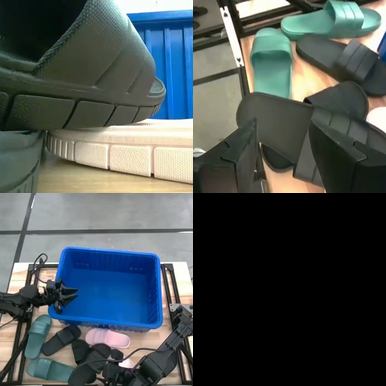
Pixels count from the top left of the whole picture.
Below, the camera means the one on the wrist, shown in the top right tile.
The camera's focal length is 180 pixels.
range to the black slide at (277, 123):
28.8 centimetres.
